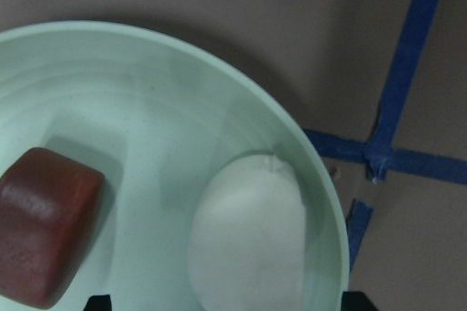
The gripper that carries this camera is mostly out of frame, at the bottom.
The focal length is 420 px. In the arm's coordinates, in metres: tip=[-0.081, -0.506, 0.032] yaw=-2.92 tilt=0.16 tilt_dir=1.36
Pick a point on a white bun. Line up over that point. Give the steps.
White bun: pixel (248, 243)
Where the gripper would land: (224, 309)
Error right in the picture ≈ 0.009 m
Error up in the picture ≈ 0.027 m
Picture right, in the arm's axes = (cos(yaw), sin(yaw)) = (cos(-2.92), sin(-2.92)) = (-0.976, -0.220)
Picture up, in the arm's axes = (-sin(yaw), cos(yaw)) = (0.220, -0.976)
Move = error right × picture right + error up × picture up = 0.009 × (-0.976, -0.220) + 0.027 × (0.220, -0.976) = (-0.003, -0.028) m
Target = tip + move = (-0.081, -0.506) + (-0.003, -0.028) = (-0.084, -0.534) m
Distance to move = √((-0.003)² + (-0.028)²) = 0.028 m
Lined up before the move (within 0.02 m)? 0.028 ≥ 0.02, so no
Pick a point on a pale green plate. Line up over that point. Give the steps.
Pale green plate: pixel (143, 84)
Where the gripper would land: (224, 309)
Error right in the picture ≈ -0.032 m
Error up in the picture ≈ 0.083 m
Picture right, in the arm's axes = (cos(yaw), sin(yaw)) = (cos(-2.92), sin(-2.92)) = (-0.976, -0.220)
Picture up, in the arm's axes = (-sin(yaw), cos(yaw)) = (0.220, -0.976)
Move = error right × picture right + error up × picture up = -0.032 × (-0.976, -0.220) + 0.083 × (0.220, -0.976) = (0.049, -0.074) m
Target = tip + move = (-0.081, -0.506) + (0.049, -0.074) = (-0.032, -0.580) m
Distance to move = √(0.049² + (-0.074)²) = 0.089 m
Lined up before the move (within 0.02 m)? 0.089 ≥ 0.02, so no
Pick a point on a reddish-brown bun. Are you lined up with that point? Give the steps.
Reddish-brown bun: pixel (37, 224)
Where the gripper would land: (224, 309)
Error right in the picture ≈ -0.067 m
Error up in the picture ≈ 0.036 m
Picture right, in the arm's axes = (cos(yaw), sin(yaw)) = (cos(-2.92), sin(-2.92)) = (-0.976, -0.220)
Picture up, in the arm's axes = (-sin(yaw), cos(yaw)) = (0.220, -0.976)
Move = error right × picture right + error up × picture up = -0.067 × (-0.976, -0.220) + 0.036 × (0.220, -0.976) = (0.073, -0.020) m
Target = tip + move = (-0.081, -0.506) + (0.073, -0.020) = (-0.008, -0.526) m
Distance to move = √(0.073² + (-0.020)²) = 0.076 m
Lined up (within 0.02 m)? 0.076 ≥ 0.02, so no
